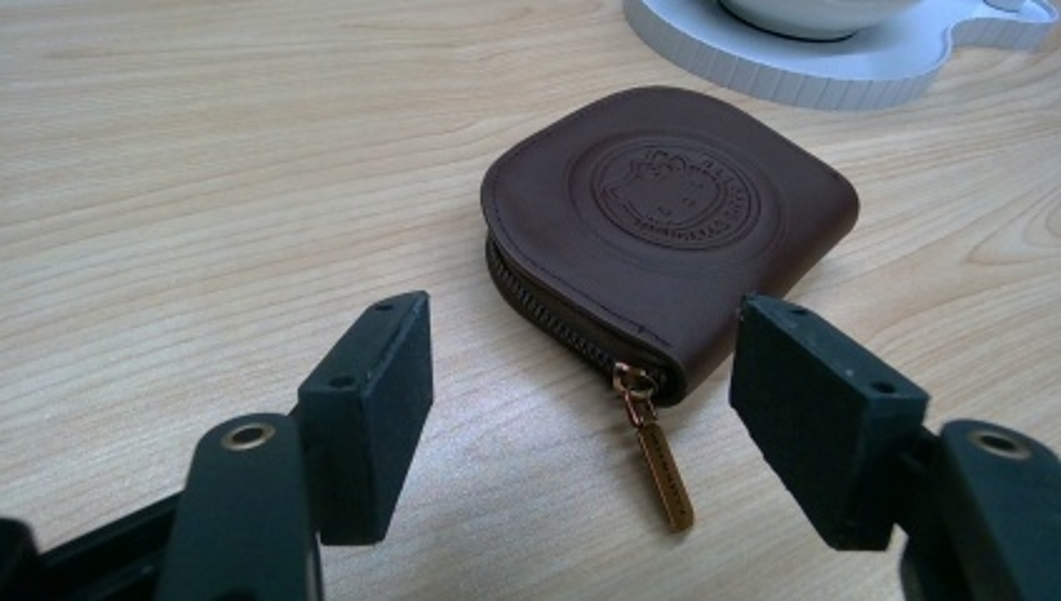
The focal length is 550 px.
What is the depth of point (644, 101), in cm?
18.6
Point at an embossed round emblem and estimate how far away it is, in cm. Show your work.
Pixel: (676, 194)
Endpoints: (593, 191), (758, 200)
Apparent span = √((758 − 593)² + (200 − 191)²) = 165 px
True span ≈ 4.9 cm
Depth = focal length × true span / apparent span = 550 × 4.9 / 165 = 16.3 cm
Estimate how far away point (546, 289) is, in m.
0.136
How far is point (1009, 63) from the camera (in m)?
0.302
